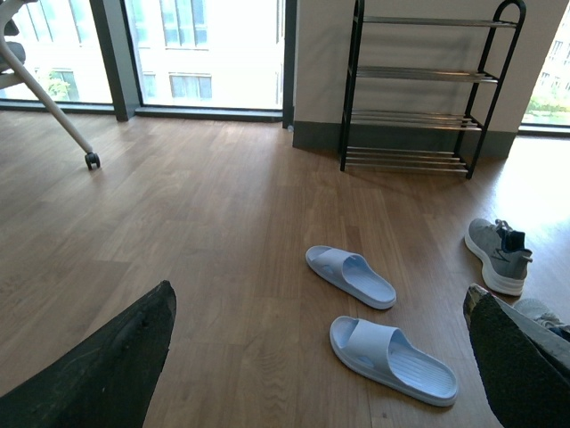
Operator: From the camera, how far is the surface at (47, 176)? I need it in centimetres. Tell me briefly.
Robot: Around 128.5 cm.
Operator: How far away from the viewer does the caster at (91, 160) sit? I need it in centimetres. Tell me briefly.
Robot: About 134.1 cm.
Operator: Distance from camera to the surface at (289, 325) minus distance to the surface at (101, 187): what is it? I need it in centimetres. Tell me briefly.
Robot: My estimate is -50.7 cm.
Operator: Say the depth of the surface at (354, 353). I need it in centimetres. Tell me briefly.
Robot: Looks like 61.0 cm.
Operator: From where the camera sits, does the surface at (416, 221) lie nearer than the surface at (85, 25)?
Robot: yes
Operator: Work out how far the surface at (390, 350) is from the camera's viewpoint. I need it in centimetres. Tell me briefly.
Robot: Somewhere near 62.5 cm.
